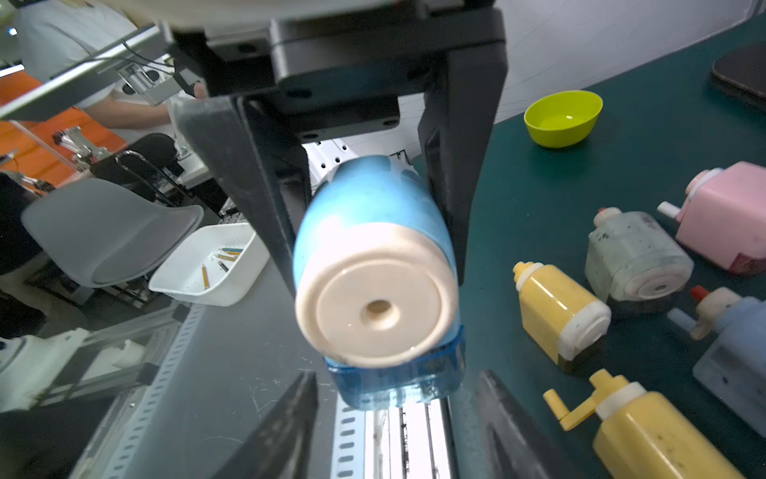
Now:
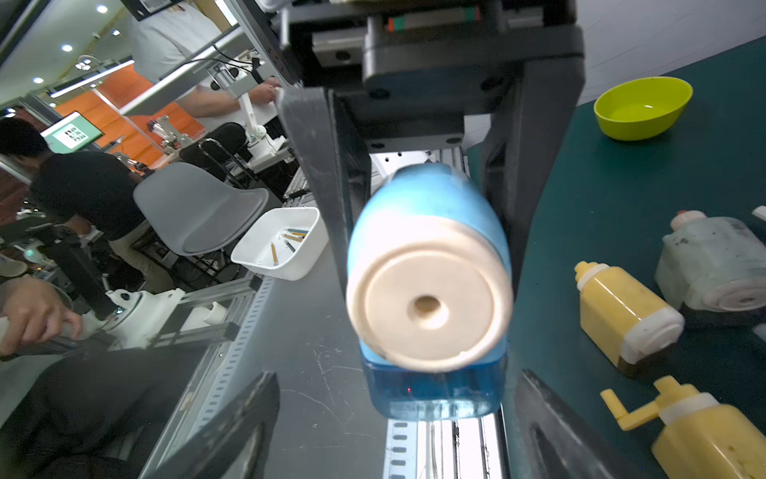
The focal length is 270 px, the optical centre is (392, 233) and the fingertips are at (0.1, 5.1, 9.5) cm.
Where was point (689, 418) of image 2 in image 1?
[622, 410]
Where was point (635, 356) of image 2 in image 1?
[571, 353]
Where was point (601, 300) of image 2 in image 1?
[538, 299]
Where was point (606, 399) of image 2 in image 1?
[548, 400]
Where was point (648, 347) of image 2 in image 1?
[582, 342]
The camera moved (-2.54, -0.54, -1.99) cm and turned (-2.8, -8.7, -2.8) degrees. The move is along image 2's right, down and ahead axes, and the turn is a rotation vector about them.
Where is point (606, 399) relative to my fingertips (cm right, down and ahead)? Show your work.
In image 1: (548, 400)
Lens distortion: small, but non-square pixels can throw off triangulation
Depth ~ 24.5 cm
Right of the camera ~ 19.4 cm
Down from the camera ~ 14.2 cm
From the fingertips = (right, down, depth) - fingertips = (19.4, 14.2, 24.5) - (0.1, 5.1, 9.5) = (19.3, 9.1, 15.0) cm
Between the fingers? no
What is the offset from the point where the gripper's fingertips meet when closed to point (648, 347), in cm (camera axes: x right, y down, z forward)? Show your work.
In image 1: (582, 342)
Lens distortion: small
With the camera's turn undone = (582, 342) rotated by (2.8, 8.7, 2.8) degrees = (640, 351)
Disparity in x = 640 - 648 = -8 px, too small to triangulate
Depth ~ 22.7 cm
Right of the camera ~ 21.6 cm
Down from the camera ~ 9.1 cm
From the fingertips = (right, down, depth) - fingertips = (21.6, 9.1, 22.7) - (0.1, 5.1, 9.5) = (21.5, 4.0, 13.2) cm
Between the fingers? no
